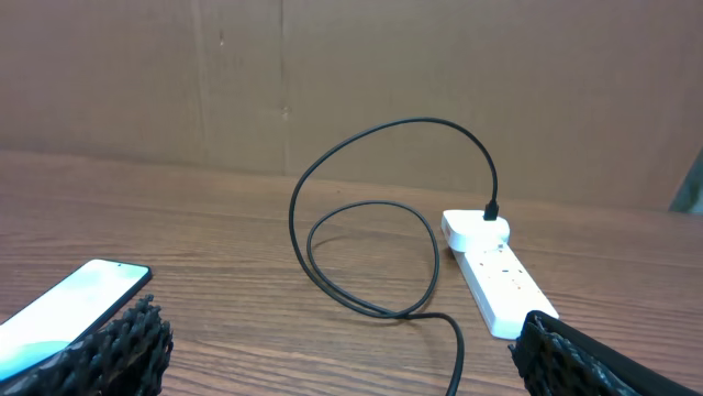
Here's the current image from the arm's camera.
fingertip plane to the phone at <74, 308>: 178 millimeters.
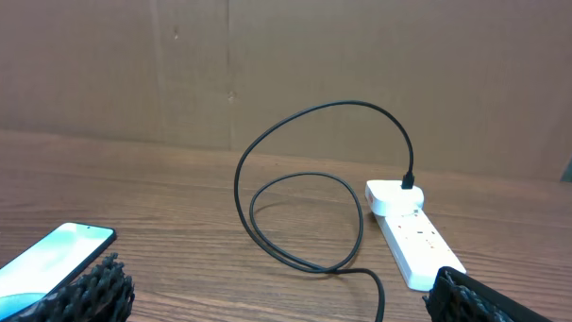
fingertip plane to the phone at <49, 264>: 178 millimeters.
